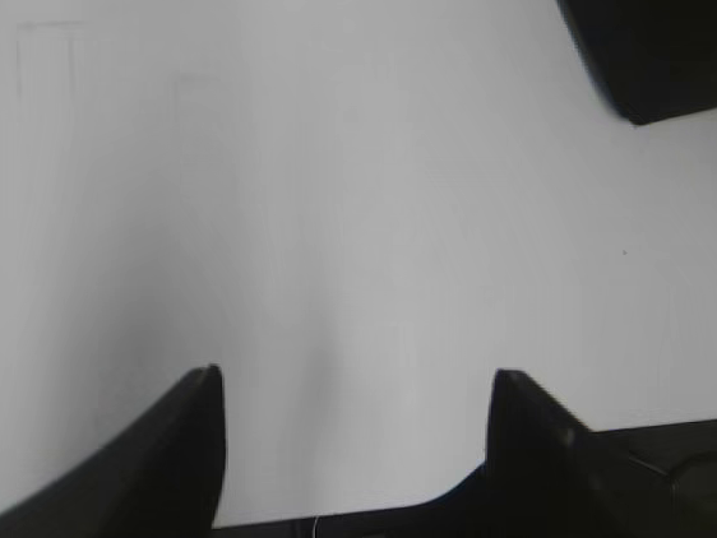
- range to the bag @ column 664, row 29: 10.7 in
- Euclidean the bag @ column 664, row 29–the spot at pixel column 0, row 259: 12.5 in
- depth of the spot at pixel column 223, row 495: 11.3 in
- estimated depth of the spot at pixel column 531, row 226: 12.4 in
